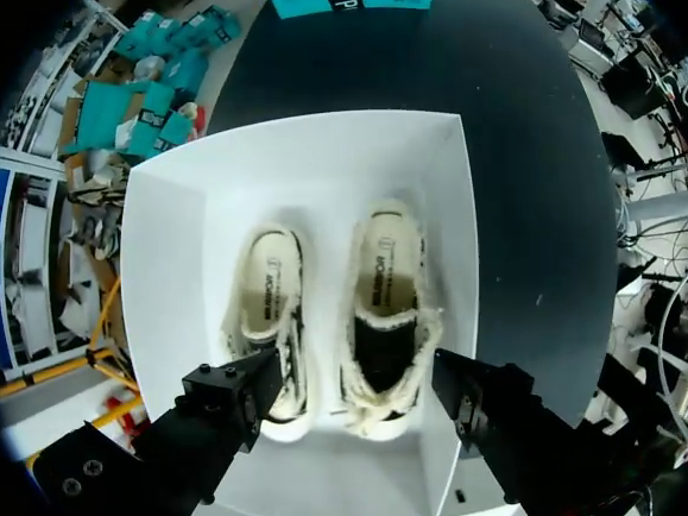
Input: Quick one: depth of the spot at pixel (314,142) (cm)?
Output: 18.7
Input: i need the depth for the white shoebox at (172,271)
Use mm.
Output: 247
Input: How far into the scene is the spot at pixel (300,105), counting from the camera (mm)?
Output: 301
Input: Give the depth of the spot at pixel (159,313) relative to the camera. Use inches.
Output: 8.6
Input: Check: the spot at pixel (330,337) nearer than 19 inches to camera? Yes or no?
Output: Yes
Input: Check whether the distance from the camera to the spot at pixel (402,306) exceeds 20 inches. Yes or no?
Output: No
